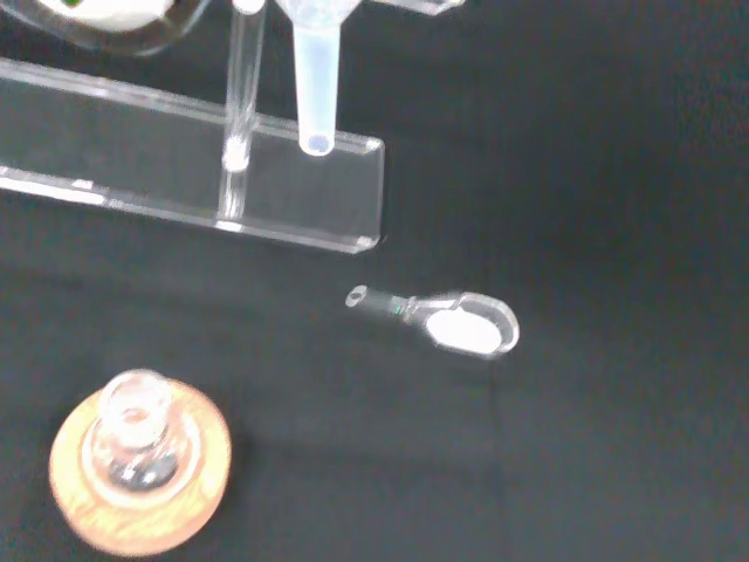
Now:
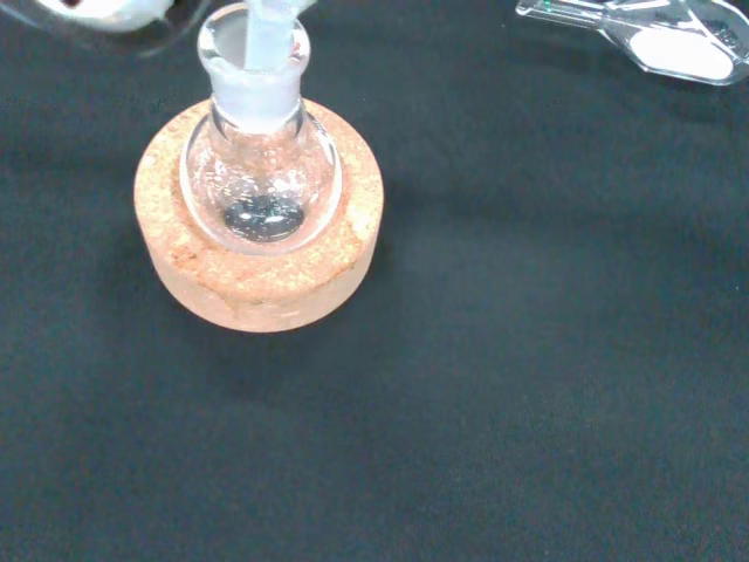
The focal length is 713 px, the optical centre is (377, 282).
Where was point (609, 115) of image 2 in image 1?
[408, 375]
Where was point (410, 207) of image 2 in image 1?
[255, 452]
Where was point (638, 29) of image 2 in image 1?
[433, 312]
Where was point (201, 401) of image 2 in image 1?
out of view
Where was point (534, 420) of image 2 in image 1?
out of view
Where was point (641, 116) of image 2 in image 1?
[431, 377]
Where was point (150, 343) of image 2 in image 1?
out of view
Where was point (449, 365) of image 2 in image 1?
out of view
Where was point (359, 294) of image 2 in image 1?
[210, 523]
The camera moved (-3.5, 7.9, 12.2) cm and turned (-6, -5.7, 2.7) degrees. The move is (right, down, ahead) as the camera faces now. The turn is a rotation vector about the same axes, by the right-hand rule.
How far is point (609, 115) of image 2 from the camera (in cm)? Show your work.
Match in image 1: (408, 375)
Lens distortion: small
Corrected for the turn = (408, 375) rotated by (6, 5.7, -2.7) degrees = (482, 297)
Disparity in y = 297 - 115 = 182 px
Pixels from centre = 297 - 282 = 15 px
Depth = (focal length × move down - pixels from centre × move ahead) / disparity = (713 × 7.9 - 15 × 12.2) / 182 = (5632.7 - 183) / 182 = 5449.7 / 182 = 29.9 cm
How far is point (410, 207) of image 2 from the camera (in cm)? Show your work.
Match in image 1: (255, 452)
Lens distortion: small
Corrected for the turn = (255, 452) rotated by (6, 5.7, -2.7) degrees = (335, 377)
Disparity in y = 377 - 207 = 170 px
Pixels from centre = 377 - 282 = 95 px
Depth = (focal length × move down - pixels from centre × move ahead) / disparity = (713 × 7.9 - 95 × 12.2) / 170 = (5632.7 - 1159) / 170 = 4473.7 / 170 = 26.3 cm
